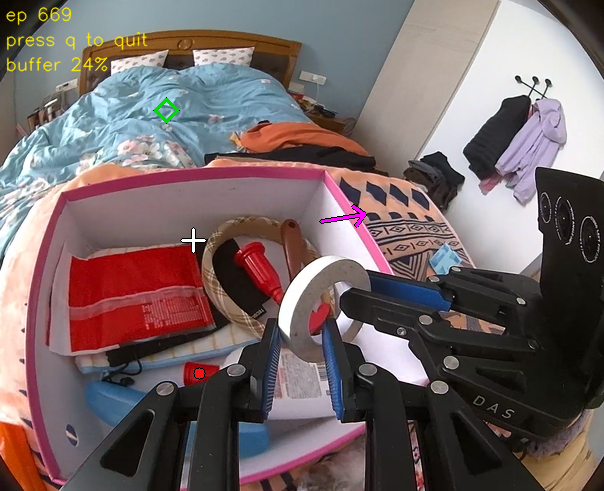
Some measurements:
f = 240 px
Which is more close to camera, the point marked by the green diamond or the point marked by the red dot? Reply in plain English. the point marked by the red dot
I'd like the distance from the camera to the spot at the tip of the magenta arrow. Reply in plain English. 42.6 centimeters or so.
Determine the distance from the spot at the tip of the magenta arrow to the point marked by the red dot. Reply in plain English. I get 36.9 centimeters.
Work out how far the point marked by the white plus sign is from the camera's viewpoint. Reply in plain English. The camera is 25.8 centimeters from the point marked by the white plus sign.
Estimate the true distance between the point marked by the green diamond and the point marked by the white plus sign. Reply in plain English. They're about 82.1 centimeters apart.
